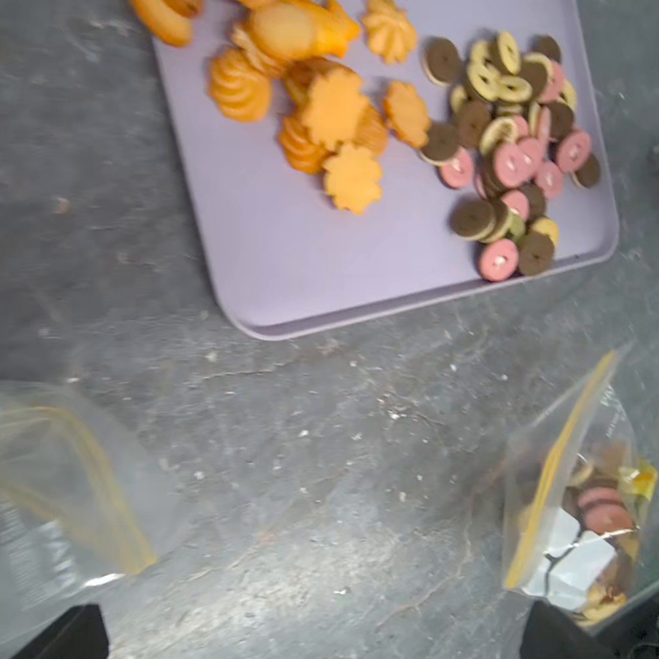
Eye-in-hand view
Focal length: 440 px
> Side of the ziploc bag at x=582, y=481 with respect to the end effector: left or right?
Right
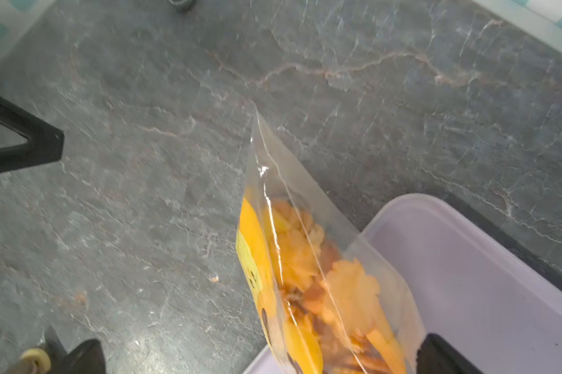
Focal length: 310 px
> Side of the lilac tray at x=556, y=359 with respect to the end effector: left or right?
Right
